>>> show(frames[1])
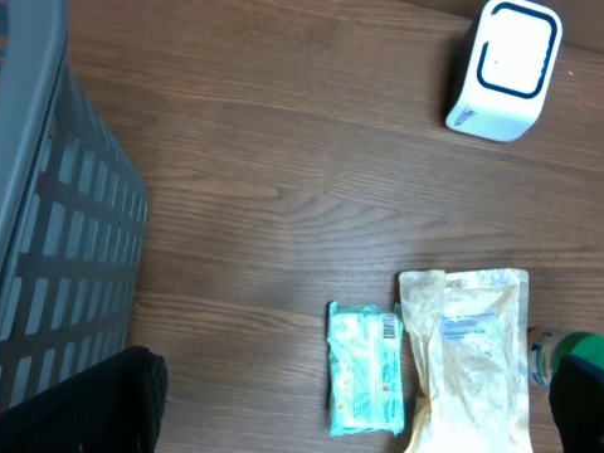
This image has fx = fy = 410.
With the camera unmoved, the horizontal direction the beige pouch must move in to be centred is left.
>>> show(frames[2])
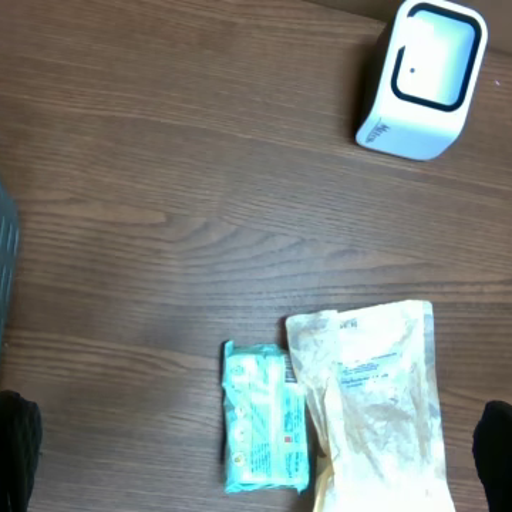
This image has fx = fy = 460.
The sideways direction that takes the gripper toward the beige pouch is right.
